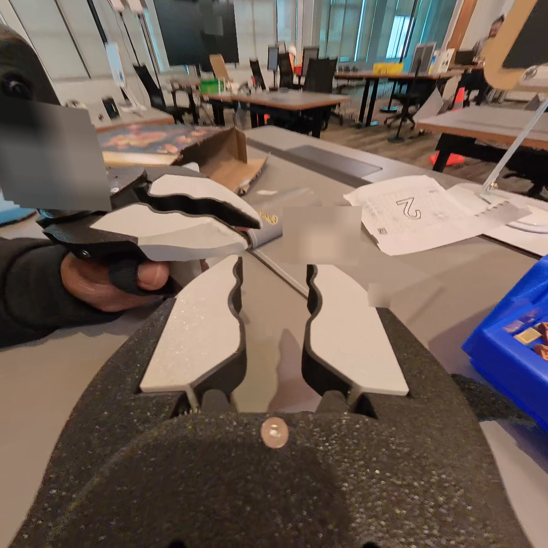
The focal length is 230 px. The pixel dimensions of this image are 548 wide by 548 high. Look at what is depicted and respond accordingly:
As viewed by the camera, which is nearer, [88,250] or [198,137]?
[88,250]

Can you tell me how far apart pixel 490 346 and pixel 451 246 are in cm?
19.5

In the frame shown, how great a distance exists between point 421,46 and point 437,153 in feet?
4.251

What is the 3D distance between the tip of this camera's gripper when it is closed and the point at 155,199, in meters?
0.088

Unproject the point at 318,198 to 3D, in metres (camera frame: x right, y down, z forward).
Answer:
(0.065, -0.111, 0.339)

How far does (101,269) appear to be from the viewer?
0.169m

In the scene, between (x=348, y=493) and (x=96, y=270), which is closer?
(x=348, y=493)

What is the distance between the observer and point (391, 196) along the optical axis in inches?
14.22

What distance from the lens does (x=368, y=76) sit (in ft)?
11.843

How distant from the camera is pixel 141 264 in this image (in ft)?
0.469

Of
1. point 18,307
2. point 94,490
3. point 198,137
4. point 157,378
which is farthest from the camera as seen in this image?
point 198,137

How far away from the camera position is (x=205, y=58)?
16.012 feet

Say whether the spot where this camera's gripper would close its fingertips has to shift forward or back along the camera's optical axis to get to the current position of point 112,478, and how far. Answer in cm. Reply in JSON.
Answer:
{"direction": "back", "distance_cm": 10.1}

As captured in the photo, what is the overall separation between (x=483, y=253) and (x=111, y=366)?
385 millimetres

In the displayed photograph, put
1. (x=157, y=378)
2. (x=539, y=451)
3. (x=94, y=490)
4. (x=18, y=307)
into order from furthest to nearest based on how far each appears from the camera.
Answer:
(x=18, y=307), (x=539, y=451), (x=157, y=378), (x=94, y=490)

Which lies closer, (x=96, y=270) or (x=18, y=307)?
(x=96, y=270)

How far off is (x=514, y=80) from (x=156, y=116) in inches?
75.57

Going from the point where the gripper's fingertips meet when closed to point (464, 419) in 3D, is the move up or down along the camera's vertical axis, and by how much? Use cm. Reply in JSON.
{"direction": "down", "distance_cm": 4.5}

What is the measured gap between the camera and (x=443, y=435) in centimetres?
5.3

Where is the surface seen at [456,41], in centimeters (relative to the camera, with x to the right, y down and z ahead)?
(361.1, -460.5, 454.8)

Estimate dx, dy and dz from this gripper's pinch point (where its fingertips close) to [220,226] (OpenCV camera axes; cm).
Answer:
(-2.8, -1.5, -2.4)

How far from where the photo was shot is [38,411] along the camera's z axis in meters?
0.171

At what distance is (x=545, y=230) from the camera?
0.305m

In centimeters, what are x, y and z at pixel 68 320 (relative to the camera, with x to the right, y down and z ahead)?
(-19.0, 4.3, 21.2)

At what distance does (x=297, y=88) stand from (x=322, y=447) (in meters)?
6.261

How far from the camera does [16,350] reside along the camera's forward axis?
0.215 m

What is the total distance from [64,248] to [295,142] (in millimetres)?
654
